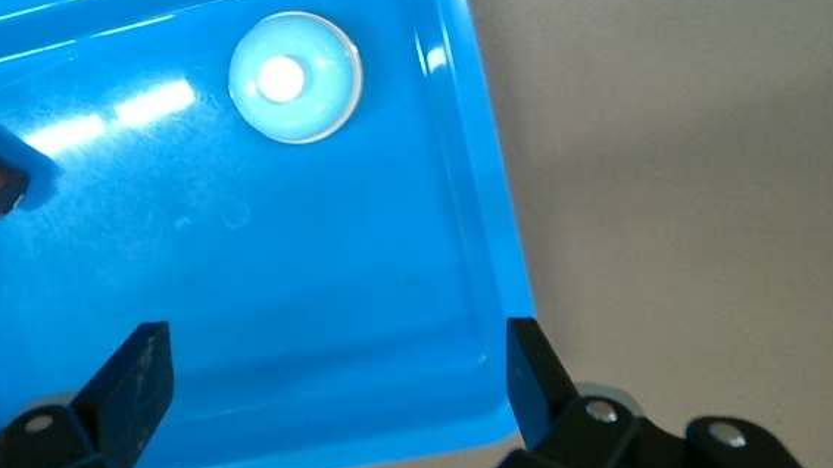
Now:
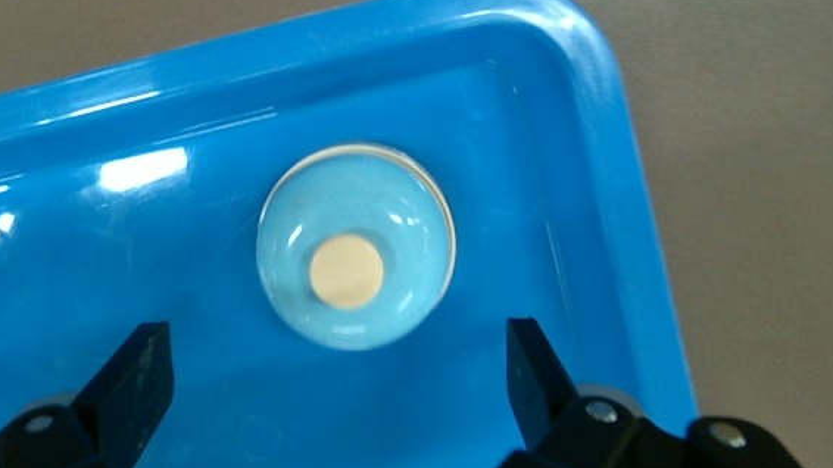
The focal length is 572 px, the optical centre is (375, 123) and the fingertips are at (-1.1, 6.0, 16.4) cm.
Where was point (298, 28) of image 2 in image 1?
out of view
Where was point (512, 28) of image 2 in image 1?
out of view
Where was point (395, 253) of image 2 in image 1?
[313, 72]
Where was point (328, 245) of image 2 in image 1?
[269, 63]
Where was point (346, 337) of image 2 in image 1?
[286, 130]
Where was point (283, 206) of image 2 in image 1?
[244, 44]
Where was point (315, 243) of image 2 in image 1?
[262, 63]
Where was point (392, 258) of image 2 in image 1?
[311, 75]
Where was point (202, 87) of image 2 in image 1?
out of view
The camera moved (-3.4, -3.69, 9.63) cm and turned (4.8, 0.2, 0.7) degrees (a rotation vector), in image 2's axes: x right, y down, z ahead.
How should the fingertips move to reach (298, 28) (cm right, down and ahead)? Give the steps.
In image 1: out of view, so can't triangulate
Estimated depth ≈ 16.4 cm
Right of the camera = (x - centre x) × depth / focal length = (298 - 375) × 16.4 / 572 = -2.2 cm
Down from the camera = (y - centre y) × depth / focal length = (28 - 123) × 16.4 / 572 = -2.7 cm
Offset = (right, down, depth) - fingertips = (-2.2, -2.7, 16.4) - (-1.1, 6.0, 16.4) = (-1.1, -8.7, 0.0) cm
Between the fingers? no
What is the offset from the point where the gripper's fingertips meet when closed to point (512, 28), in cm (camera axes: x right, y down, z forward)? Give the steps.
In image 1: out of view, so can't triangulate
Estimated depth ≈ 16.1 cm
Right of the camera = (x - centre x) × depth / focal length = (512 - 375) × 16.1 / 572 = 3.9 cm
Down from the camera = (y - centre y) × depth / focal length = (28 - 123) × 16.1 / 572 = -2.7 cm
Offset = (right, down, depth) - fingertips = (3.9, -2.7, 16.1) - (-1.1, 6.0, 16.4) = (5.0, -8.7, -0.3) cm
Between the fingers? no
